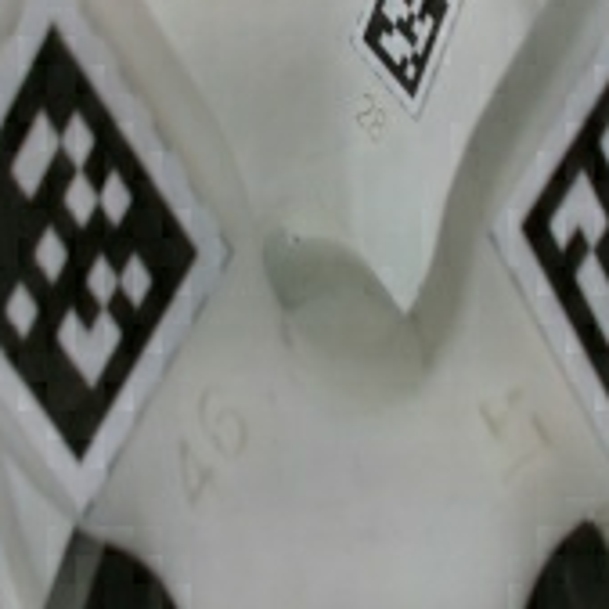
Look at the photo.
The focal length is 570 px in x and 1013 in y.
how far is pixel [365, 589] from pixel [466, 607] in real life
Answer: 0.4 inches
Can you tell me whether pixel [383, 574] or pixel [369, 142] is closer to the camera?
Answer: Pixel [383, 574]
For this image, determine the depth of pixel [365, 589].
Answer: 2.4 inches
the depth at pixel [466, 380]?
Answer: 2.2 inches
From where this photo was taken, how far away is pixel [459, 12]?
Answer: 5.5 inches
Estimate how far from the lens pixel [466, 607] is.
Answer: 2.5 inches
